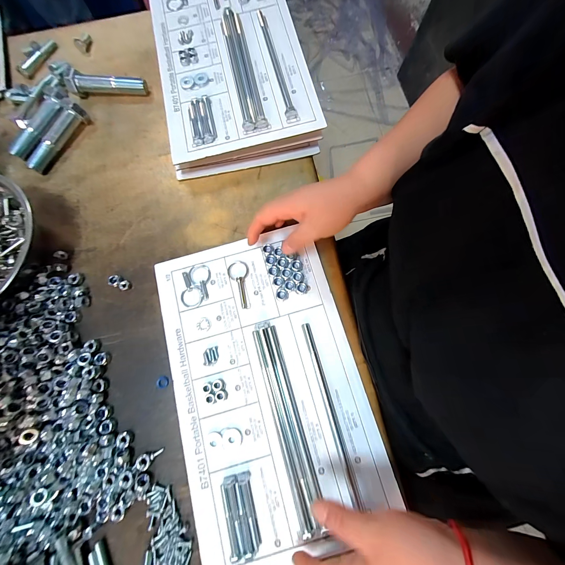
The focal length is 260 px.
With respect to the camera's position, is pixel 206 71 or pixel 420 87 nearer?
pixel 206 71

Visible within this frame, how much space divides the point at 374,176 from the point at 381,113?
1379 millimetres

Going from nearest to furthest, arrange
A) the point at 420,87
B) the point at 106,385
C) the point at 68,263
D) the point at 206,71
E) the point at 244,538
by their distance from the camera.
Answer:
the point at 244,538 < the point at 106,385 < the point at 68,263 < the point at 206,71 < the point at 420,87

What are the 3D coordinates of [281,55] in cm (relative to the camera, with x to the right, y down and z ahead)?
(-0.2, -35.7, 41.1)

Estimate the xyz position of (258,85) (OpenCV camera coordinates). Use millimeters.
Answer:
(-37, -299, 398)

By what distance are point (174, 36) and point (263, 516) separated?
0.705 metres

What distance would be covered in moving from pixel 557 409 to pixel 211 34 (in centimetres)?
62.3

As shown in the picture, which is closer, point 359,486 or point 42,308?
point 359,486

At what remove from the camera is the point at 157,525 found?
11.58 inches

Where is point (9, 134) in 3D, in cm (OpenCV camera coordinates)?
(-46.4, -25.2, 44.6)

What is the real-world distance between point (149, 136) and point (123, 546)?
1.837 feet

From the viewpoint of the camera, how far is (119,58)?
1.633 ft

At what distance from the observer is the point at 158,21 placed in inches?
17.49

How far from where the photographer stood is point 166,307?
35.6 cm

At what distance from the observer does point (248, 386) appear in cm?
32.8

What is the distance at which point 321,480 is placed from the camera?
0.298 meters

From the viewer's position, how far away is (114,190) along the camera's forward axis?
410 mm

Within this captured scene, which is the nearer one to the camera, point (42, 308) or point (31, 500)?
point (31, 500)

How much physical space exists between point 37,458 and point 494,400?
0.439m

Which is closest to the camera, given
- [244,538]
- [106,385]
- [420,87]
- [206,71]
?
[244,538]

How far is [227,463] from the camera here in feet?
1.009

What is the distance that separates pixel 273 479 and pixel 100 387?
0.788ft

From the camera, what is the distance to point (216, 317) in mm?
350
